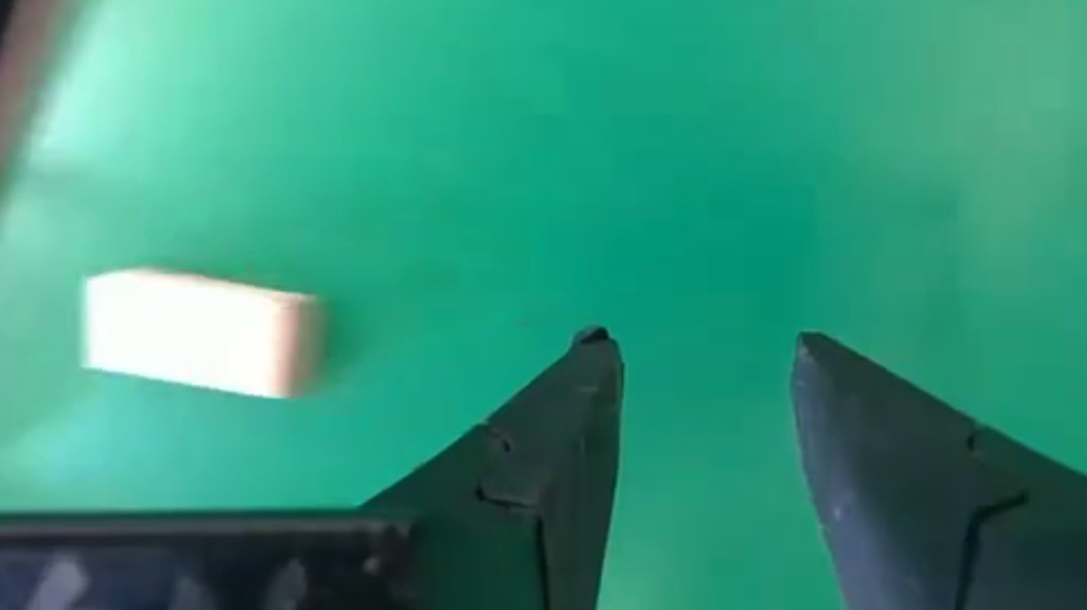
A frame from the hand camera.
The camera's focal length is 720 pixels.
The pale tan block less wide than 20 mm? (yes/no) No.
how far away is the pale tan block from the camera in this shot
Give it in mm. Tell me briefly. The pale tan block has a depth from the camera of 234 mm.
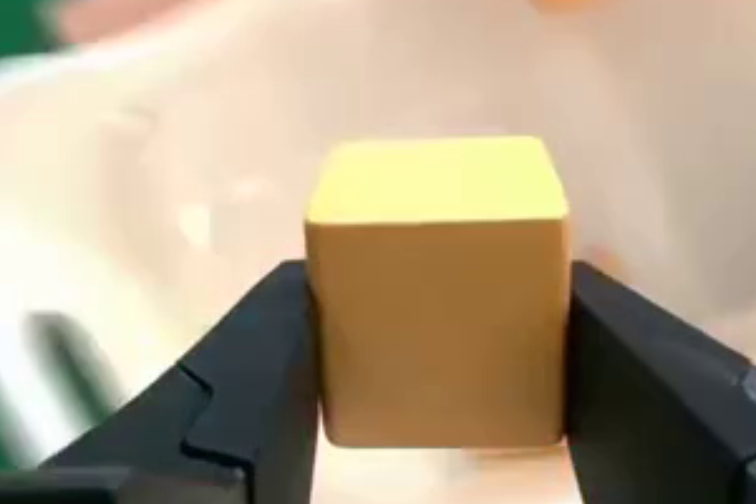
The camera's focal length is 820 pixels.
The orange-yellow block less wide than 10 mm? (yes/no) No.
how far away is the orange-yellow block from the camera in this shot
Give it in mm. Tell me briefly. The orange-yellow block has a depth from the camera of 91 mm.
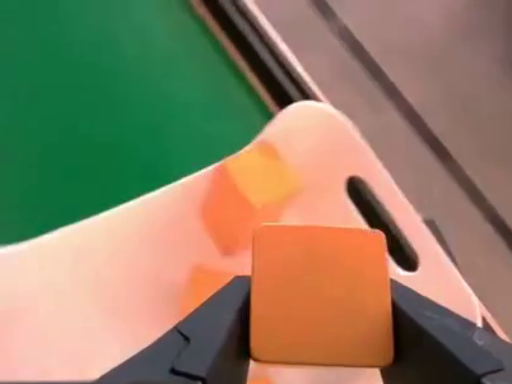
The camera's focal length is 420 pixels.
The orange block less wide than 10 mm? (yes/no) No.
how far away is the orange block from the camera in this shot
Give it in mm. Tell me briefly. The orange block has a depth from the camera of 89 mm.
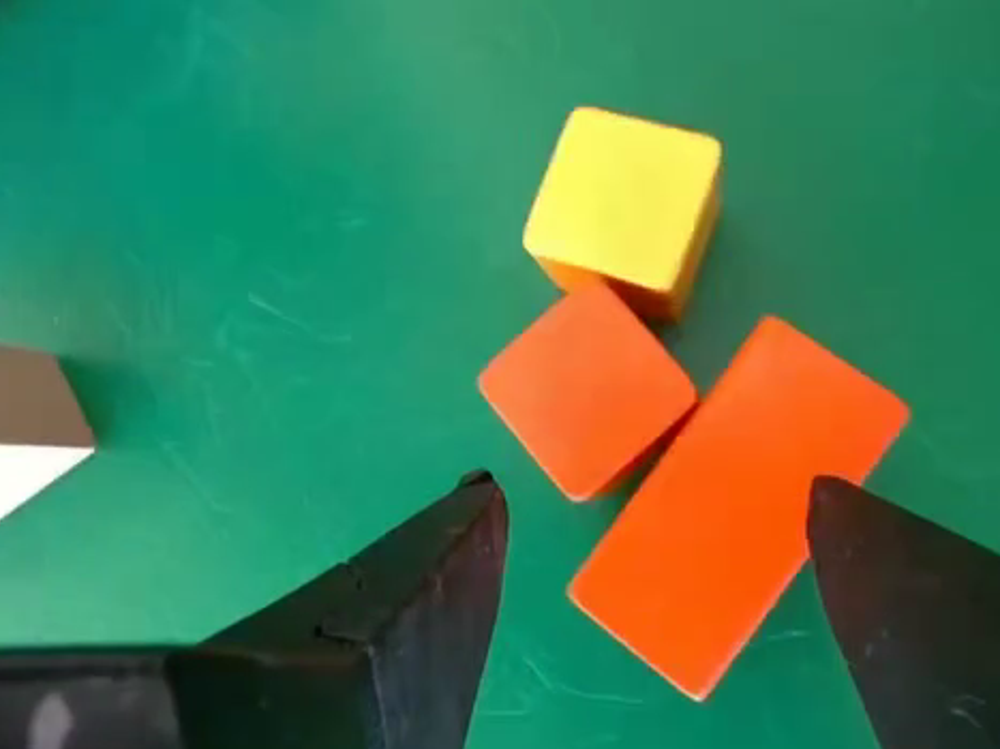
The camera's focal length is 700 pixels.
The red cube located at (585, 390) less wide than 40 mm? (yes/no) Yes.
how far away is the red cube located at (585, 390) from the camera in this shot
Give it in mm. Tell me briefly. The red cube located at (585, 390) has a depth from the camera of 119 mm.
